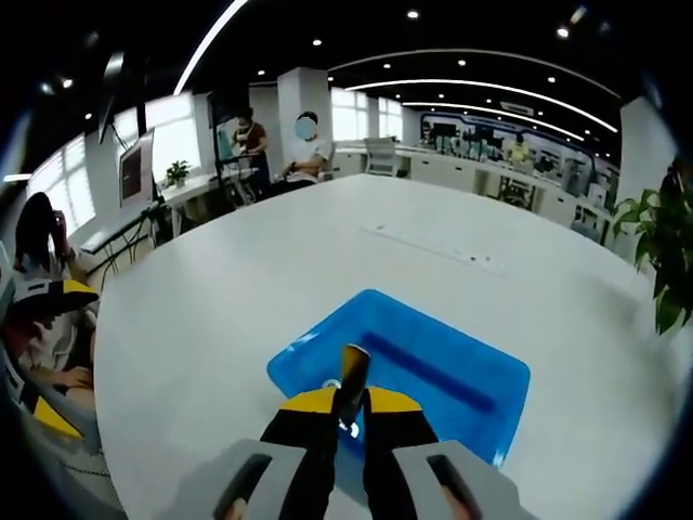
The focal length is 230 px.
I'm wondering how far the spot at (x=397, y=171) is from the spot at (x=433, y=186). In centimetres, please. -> 195.9 cm
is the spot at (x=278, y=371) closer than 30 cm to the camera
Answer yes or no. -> yes
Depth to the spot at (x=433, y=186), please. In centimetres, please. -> 83.7 cm
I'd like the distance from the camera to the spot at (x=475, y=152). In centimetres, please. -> 373.5 cm
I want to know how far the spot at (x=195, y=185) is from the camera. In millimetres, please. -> 1648 mm
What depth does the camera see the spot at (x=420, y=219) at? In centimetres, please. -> 51.8 cm
